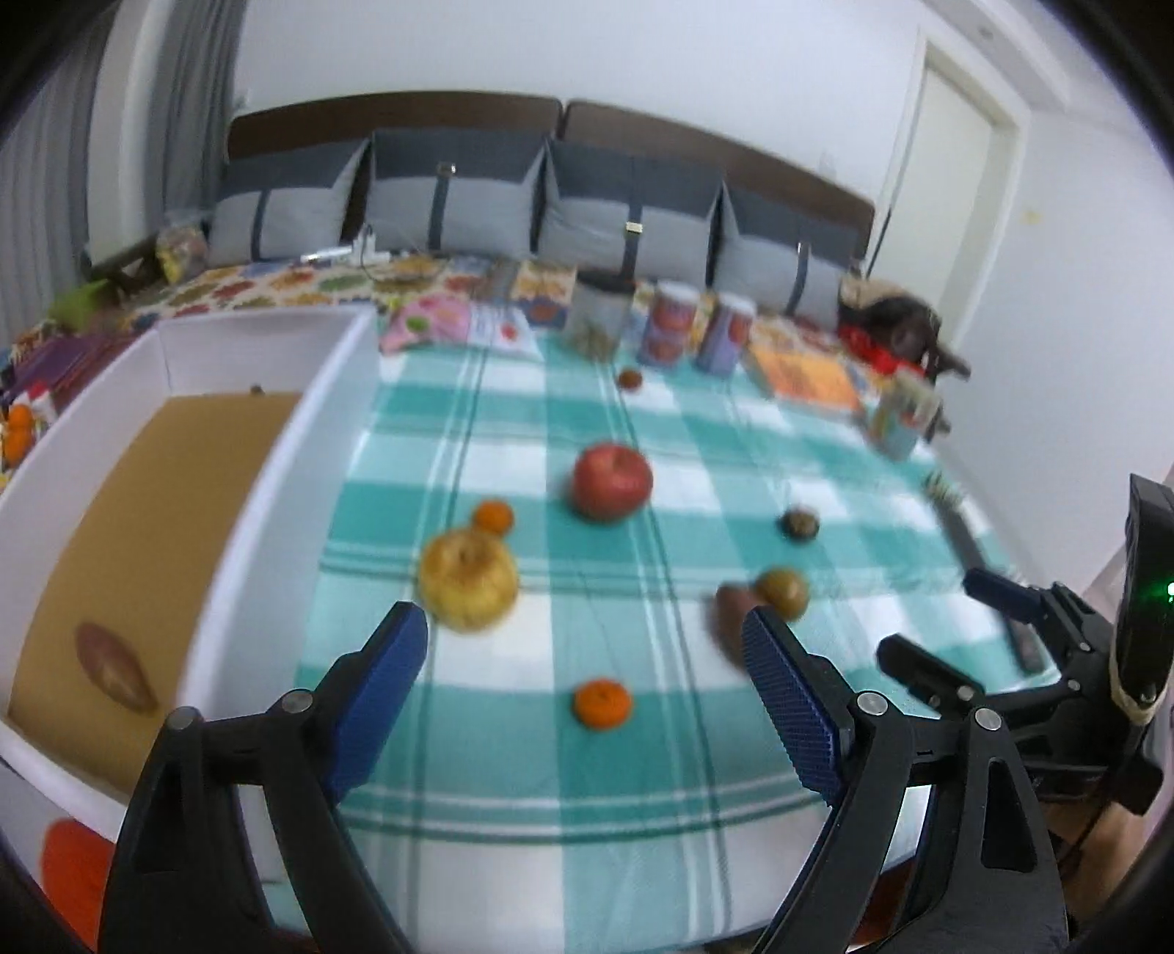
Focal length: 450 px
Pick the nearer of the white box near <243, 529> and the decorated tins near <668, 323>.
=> white box
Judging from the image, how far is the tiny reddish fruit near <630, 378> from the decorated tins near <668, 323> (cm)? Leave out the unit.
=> 10.9
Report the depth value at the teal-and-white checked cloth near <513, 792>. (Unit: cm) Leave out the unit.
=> 20.9
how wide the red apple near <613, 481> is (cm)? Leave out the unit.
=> 6.6
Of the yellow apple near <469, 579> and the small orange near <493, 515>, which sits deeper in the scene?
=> small orange
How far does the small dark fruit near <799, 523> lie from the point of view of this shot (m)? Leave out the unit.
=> 0.404
